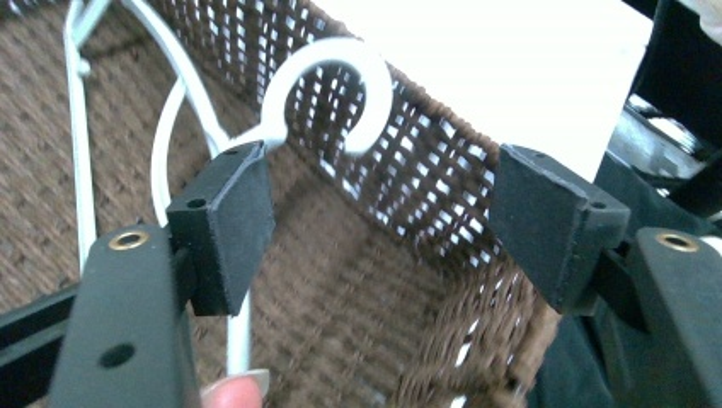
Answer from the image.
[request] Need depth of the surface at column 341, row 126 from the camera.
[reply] Estimated at 8.9 inches.
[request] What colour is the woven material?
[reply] Brown
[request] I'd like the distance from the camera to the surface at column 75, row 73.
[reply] I'd say 9.9 inches.
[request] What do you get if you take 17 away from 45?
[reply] Taking 17 away from 45 leaves 28.
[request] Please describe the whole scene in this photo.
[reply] A dark two-jaw gripper reaches over a brown woven basket. White hangers with a curved hook lie in the basket, and a fingertip shows at the bottom edge. A bright white surface and some dark items are beyond the basket's rim.
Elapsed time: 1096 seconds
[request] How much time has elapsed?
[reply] The elapsed time is 1096 seconds.
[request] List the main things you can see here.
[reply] Woven basket, white hangers, gripper jaws, fingertip, white surface
